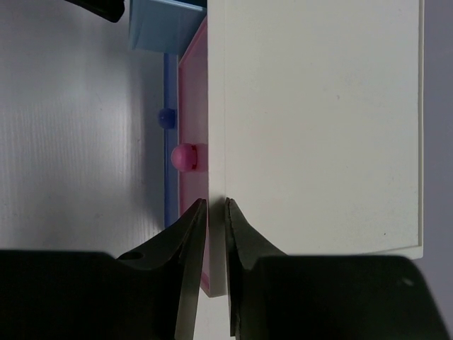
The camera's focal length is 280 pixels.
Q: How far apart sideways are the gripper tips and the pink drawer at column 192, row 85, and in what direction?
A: 1.6 centimeters to the left
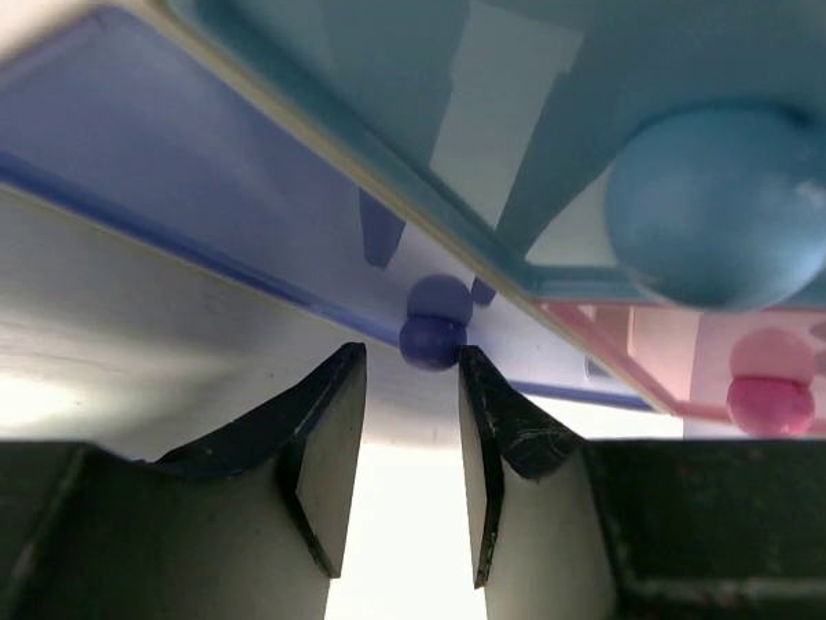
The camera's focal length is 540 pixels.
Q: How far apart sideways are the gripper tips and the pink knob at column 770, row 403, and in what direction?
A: 9.3 centimeters to the right
